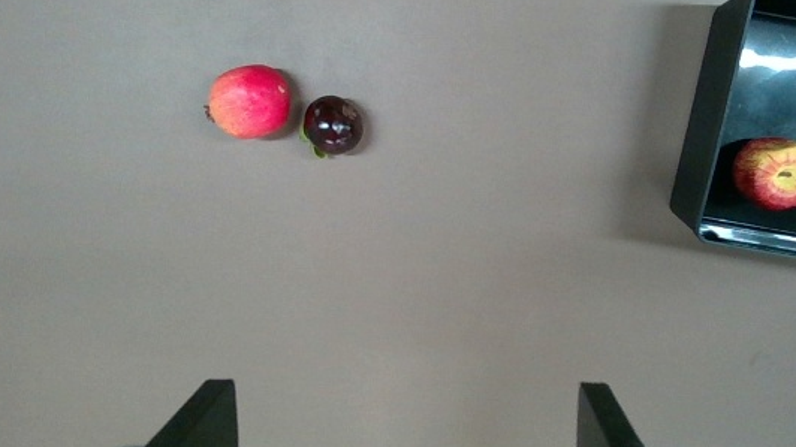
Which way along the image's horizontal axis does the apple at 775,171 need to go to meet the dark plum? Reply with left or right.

left

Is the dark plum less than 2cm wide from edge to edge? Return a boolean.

false

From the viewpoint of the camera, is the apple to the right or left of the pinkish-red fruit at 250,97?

right

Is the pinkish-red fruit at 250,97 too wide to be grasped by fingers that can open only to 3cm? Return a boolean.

true

